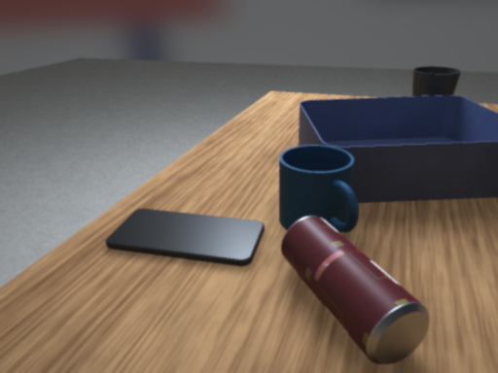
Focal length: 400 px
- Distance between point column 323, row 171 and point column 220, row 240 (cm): 15.2 cm
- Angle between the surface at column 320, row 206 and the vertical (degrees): 0 deg
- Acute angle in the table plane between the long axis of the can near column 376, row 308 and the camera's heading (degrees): 22 deg
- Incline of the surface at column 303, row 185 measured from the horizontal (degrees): 90 deg
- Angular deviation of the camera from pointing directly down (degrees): 64 deg
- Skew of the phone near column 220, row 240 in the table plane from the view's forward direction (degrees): 75 deg
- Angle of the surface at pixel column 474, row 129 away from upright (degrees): 0 deg
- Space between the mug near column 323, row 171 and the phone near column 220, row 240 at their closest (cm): 2.1 cm
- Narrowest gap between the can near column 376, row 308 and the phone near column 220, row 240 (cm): 3.3 cm
